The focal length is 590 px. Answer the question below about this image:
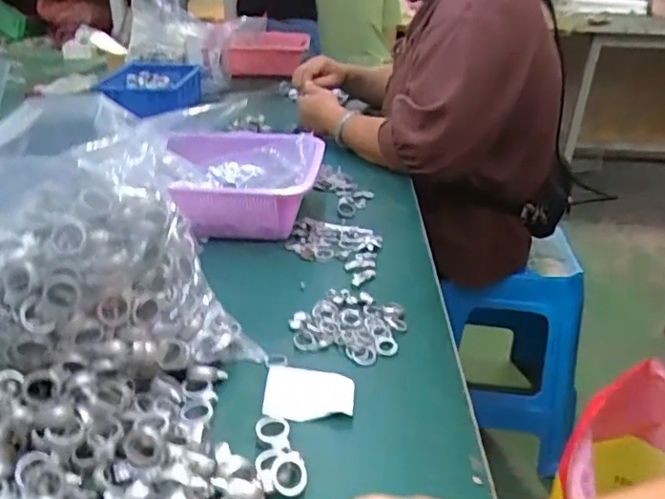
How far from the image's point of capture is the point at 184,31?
1.494 metres

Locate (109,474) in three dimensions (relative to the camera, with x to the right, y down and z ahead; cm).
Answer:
(-15.5, 15.6, 40.1)

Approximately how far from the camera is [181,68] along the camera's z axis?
4.504ft

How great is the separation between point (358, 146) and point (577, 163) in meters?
1.812

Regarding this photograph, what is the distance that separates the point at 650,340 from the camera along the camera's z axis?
1824 millimetres

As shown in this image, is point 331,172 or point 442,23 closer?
point 442,23

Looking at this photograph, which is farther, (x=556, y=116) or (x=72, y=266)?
(x=556, y=116)

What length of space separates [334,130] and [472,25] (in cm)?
35.3

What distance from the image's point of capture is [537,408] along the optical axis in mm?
1233

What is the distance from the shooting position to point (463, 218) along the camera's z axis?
1060 mm

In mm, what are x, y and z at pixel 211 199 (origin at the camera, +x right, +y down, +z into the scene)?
(-144, -59, 697)

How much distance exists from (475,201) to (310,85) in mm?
369

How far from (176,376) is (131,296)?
0.285 ft

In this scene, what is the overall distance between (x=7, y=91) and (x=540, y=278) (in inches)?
46.76

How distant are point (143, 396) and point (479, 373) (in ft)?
4.225

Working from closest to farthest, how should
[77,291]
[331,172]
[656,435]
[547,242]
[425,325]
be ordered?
[77,291]
[425,325]
[656,435]
[331,172]
[547,242]

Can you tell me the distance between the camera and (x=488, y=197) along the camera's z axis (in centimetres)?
100.6

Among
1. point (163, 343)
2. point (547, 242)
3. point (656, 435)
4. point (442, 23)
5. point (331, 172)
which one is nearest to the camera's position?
point (163, 343)

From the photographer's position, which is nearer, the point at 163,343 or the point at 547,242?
the point at 163,343

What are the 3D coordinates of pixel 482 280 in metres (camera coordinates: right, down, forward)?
(0.315, 0.067, 1.239)

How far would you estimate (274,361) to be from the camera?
54.0 centimetres

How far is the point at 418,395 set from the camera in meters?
0.500

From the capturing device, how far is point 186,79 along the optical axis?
1.375 meters
